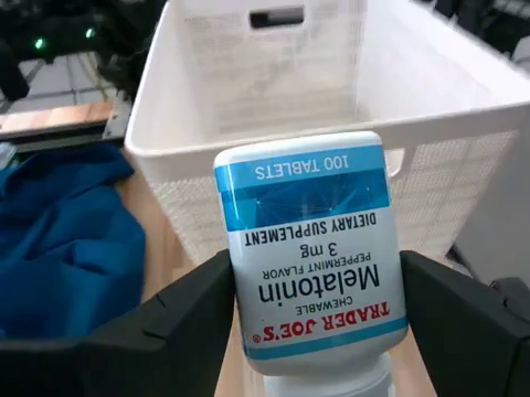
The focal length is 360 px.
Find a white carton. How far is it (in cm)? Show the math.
Pixel: (473, 165)
Edge pixels: (127, 131), (517, 131)
Size in pixels = 517 - 127 = 390 px
Physical size ≈ 27.4 cm
Distance = focal length × physical size / size in pixels = 360 × 27.4 / 390 = 25.3 cm
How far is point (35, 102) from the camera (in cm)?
263.9
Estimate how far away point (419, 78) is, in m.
0.398
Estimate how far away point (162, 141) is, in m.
0.306
